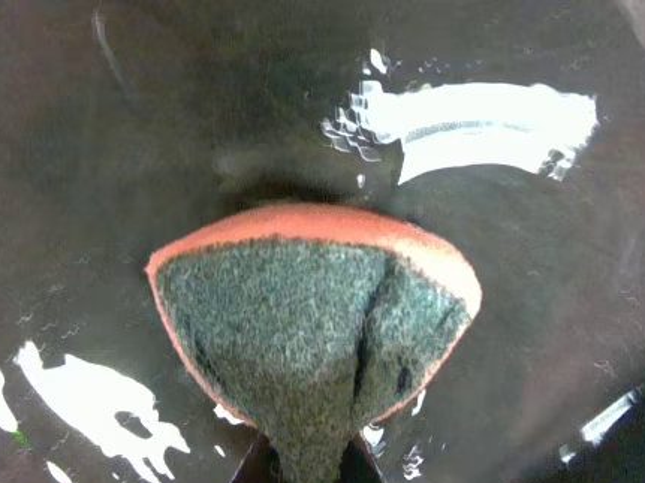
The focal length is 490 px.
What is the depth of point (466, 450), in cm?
12.6
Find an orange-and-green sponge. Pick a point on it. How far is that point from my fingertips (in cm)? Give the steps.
Where the fingertips would meet: pixel (303, 442), depth ≈ 9.5 cm
Orange-and-green sponge: pixel (307, 344), depth ≈ 7.6 cm
Forward = object depth - fingertip depth = 7.6 - 9.5 = -1.9 cm
Right of the fingertips ≈ 0.1 cm
Down from the fingertips ≈ -2.2 cm
Distance = √(forward² + right² + down²) = √((-1.9)² + 0.1² + (-2.2)²) = 2.9 cm
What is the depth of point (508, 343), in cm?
11.6
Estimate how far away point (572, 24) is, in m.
0.094
